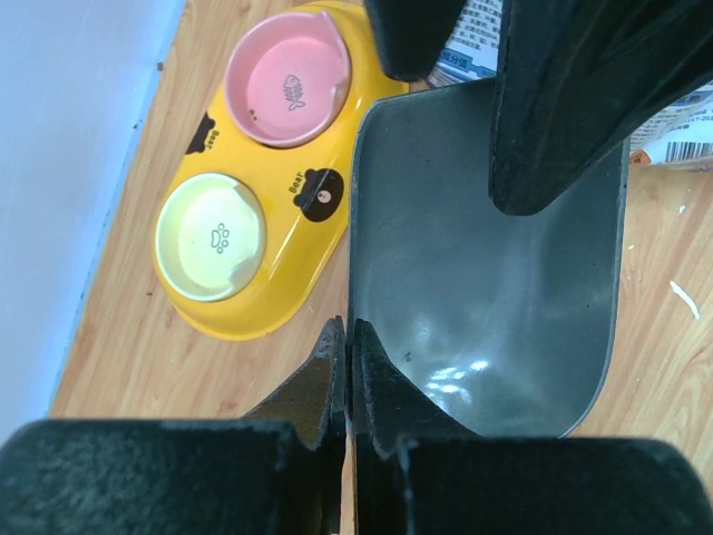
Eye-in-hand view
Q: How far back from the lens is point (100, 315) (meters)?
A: 0.591 meters
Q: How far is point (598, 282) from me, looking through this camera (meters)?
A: 0.141 meters
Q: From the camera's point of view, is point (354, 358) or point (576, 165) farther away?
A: point (354, 358)
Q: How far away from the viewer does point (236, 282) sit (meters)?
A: 0.471 meters
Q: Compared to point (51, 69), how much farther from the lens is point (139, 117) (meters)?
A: 0.107 meters
